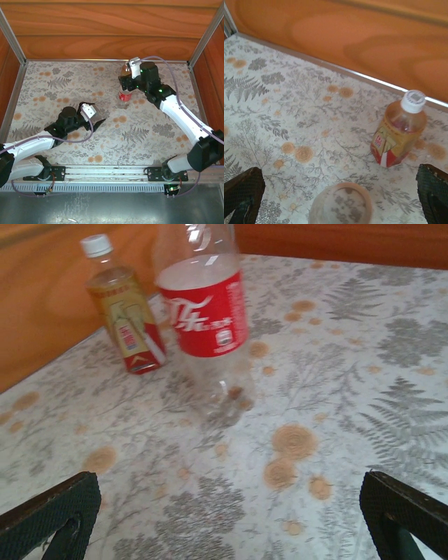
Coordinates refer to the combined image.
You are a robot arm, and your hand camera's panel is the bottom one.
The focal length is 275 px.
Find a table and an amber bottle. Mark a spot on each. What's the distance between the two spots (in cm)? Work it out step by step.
Table: pixel (364, 364), depth ≈ 35.5 cm
Amber bottle: pixel (126, 322), depth ≈ 36.0 cm
Difference in the image plane ≈ 31.7 cm
Depth difference = 36.0 - 35.5 = 0.5 cm
Distance = √(difference in the image plane² + depth difference²) = √(31.7² + 0.5²) = 31.7 cm
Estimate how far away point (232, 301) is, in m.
0.231
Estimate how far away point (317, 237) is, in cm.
63.4
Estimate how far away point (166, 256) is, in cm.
21.9
